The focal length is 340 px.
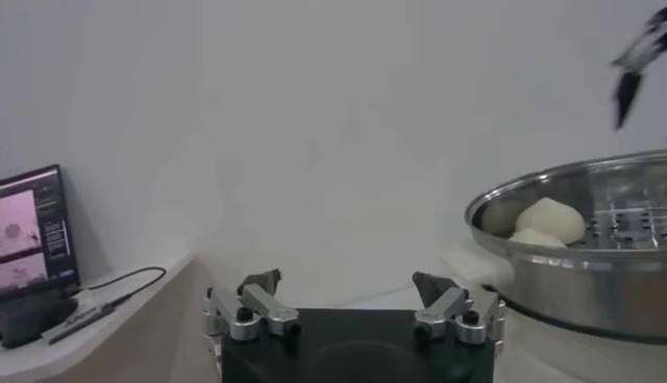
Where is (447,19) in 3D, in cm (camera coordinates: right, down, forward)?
(21.2, -32.7, 64.1)

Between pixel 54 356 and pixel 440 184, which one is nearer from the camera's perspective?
pixel 54 356

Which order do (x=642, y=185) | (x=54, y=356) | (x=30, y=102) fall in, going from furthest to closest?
(x=30, y=102), (x=642, y=185), (x=54, y=356)

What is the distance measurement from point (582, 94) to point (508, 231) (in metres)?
0.37

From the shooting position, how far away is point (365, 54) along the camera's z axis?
0.66 meters

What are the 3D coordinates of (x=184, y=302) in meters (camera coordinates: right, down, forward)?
(-0.326, 0.237, 0.740)

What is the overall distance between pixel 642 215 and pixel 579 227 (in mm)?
80

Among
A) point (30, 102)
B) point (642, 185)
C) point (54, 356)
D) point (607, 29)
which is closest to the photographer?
point (54, 356)

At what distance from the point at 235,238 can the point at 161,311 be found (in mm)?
239

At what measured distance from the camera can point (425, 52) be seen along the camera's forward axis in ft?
2.14

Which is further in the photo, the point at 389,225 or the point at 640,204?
the point at 389,225

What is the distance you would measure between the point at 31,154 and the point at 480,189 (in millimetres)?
923

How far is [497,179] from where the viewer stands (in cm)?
68.2

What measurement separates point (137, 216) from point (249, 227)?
0.783ft

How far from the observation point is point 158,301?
29.12 inches

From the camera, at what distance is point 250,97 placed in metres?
0.68

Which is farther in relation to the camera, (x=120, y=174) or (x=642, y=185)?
(x=120, y=174)

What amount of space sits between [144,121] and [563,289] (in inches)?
29.03

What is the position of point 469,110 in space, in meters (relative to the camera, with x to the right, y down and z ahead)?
(0.261, -0.159, 0.664)

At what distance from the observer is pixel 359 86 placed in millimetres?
667

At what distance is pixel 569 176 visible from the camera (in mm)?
475

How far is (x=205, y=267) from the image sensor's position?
72.6 centimetres

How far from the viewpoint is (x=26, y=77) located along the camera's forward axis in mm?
682
